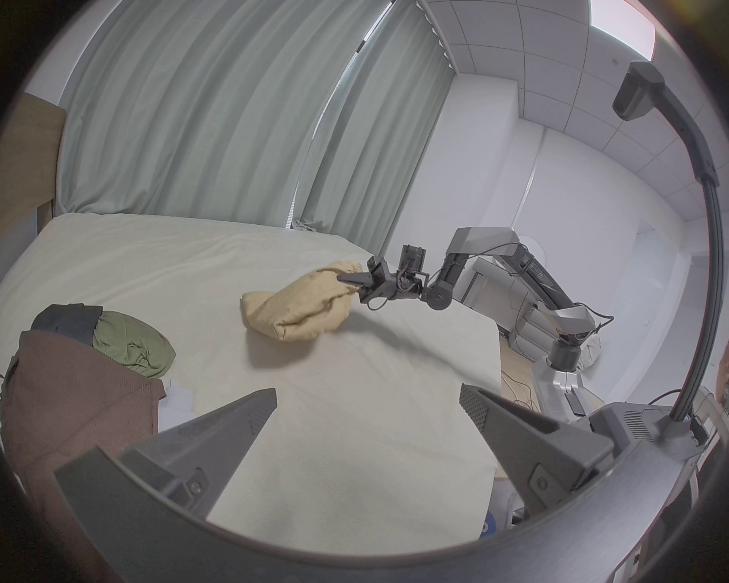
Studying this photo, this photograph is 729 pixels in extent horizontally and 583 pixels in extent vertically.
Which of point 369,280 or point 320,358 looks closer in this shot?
point 320,358

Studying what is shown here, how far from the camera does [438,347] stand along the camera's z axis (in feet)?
1.813

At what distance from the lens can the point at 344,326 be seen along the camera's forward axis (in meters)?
0.477

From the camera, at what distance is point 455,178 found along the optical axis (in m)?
1.892

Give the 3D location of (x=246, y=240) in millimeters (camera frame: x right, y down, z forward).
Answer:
(-527, -233, 791)

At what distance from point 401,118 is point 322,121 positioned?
2.901 feet

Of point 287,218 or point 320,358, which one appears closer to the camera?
point 320,358

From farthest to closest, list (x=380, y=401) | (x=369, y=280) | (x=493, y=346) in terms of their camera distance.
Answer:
1. (x=493, y=346)
2. (x=369, y=280)
3. (x=380, y=401)

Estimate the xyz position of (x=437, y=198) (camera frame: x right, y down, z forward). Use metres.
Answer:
(0.829, -1.053, 2.022)

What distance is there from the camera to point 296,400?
0.257 meters

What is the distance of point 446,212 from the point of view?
2.022m

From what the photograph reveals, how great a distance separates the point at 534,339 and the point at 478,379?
2148 mm

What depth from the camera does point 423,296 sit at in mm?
448

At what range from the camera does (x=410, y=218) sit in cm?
218.8

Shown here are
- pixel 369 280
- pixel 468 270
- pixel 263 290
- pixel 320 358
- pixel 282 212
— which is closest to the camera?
pixel 320 358

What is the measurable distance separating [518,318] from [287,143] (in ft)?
9.838

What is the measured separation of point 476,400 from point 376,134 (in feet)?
6.289

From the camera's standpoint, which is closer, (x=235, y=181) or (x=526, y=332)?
(x=235, y=181)

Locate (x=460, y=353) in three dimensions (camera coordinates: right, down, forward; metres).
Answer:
(0.303, 0.194, 0.568)

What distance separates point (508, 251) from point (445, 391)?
0.333m

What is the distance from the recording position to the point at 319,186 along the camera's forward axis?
134.9 cm

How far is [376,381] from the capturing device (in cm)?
35.5

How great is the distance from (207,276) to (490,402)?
0.585 m
